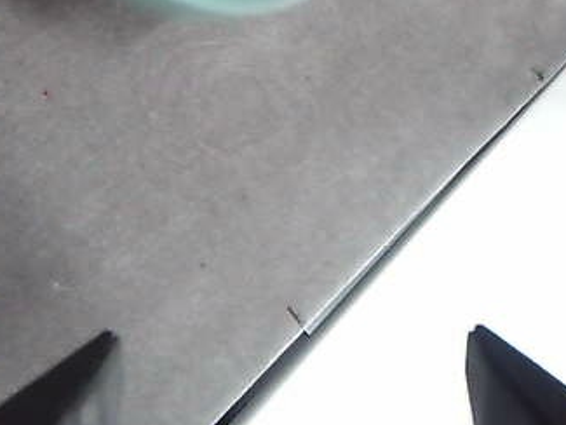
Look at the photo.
### I'd like the distance from the camera to the spot at (x=397, y=77). (Unit: cm) Leave out the unit.
40.9

### What distance separates the spot at (x=215, y=182) from the camera? (Unit: cm) Leave out the unit.
34.8

### which is deeper the spot at (x=152, y=216) or the spot at (x=497, y=256)
spot at (x=497, y=256)

### is the spot at (x=274, y=65) closer than 70 cm to the camera
Yes.

